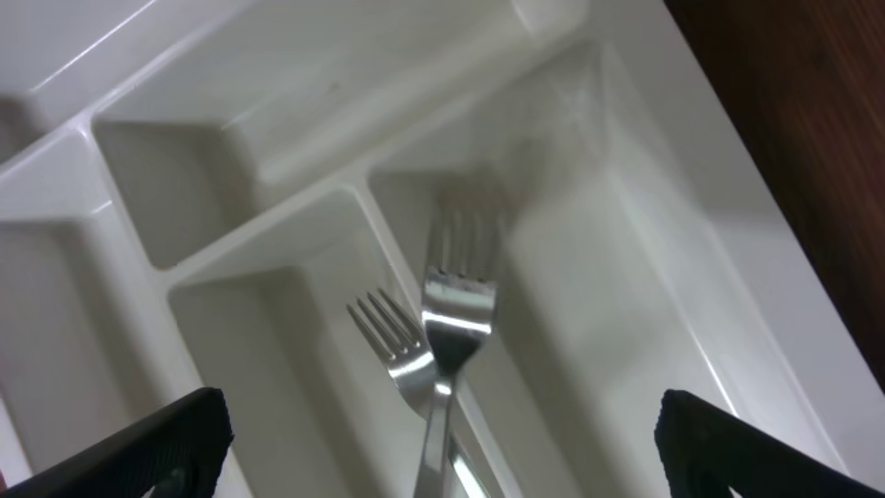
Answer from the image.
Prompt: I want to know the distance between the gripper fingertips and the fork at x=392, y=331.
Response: 0.125 m

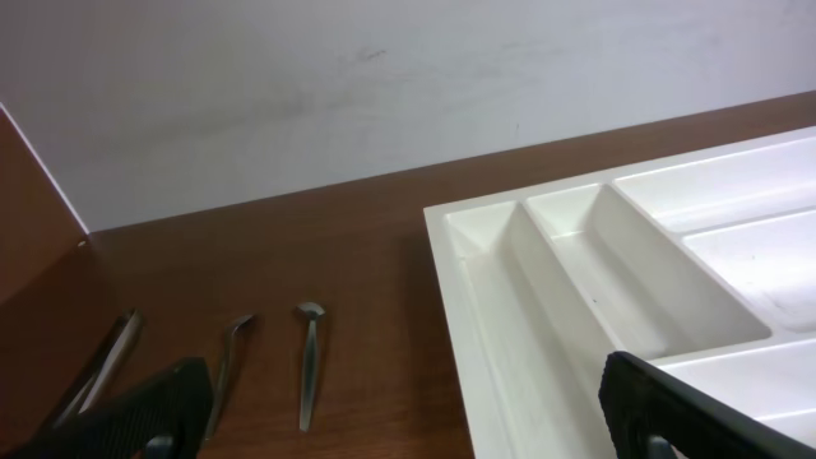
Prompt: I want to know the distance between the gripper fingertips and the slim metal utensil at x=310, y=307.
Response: 0.314 m

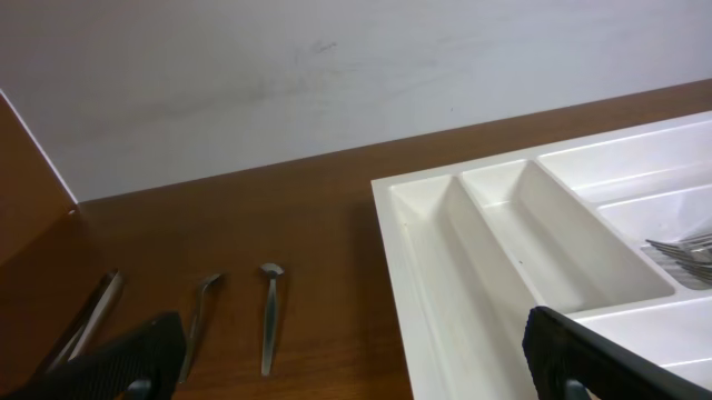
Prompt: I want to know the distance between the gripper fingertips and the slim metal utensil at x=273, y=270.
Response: 0.310 m

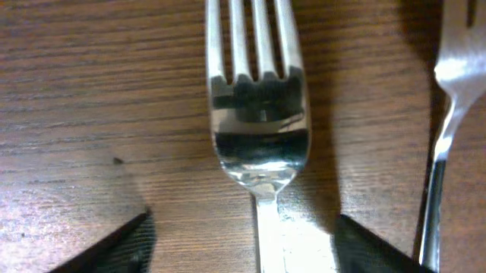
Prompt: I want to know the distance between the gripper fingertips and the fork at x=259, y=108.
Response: 0.052 m

